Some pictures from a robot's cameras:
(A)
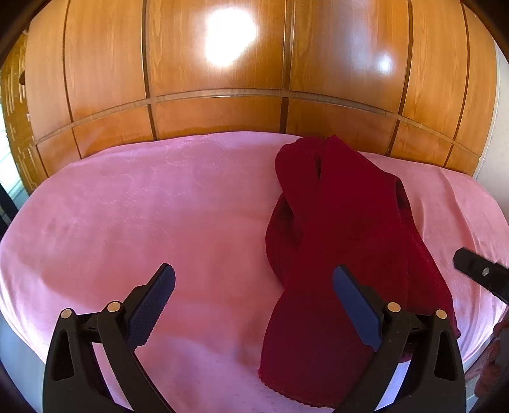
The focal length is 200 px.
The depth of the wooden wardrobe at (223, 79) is 431 mm.
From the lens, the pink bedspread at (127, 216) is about 263 mm away.
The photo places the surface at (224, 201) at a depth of 296 mm.
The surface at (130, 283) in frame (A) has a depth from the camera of 181 mm.
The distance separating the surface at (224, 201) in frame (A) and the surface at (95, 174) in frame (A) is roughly 373 mm.
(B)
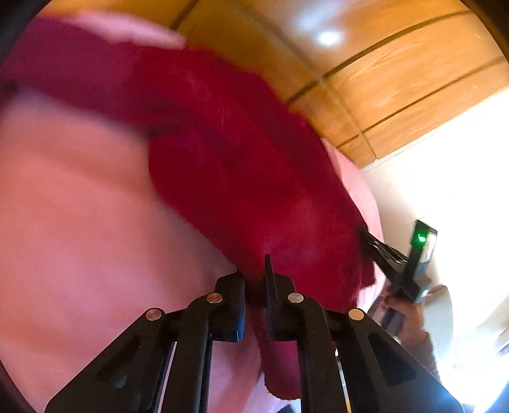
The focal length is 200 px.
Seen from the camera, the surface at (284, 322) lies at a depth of 67 mm.
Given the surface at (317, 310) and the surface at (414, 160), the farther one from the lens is the surface at (414, 160).
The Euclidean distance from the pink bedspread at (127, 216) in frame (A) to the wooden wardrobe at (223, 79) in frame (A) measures 414 mm.
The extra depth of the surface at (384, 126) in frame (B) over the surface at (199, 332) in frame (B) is 596 mm.
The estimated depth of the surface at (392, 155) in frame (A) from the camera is 545 mm.
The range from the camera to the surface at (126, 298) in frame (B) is 88 mm.
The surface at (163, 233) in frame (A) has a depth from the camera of 243 mm.
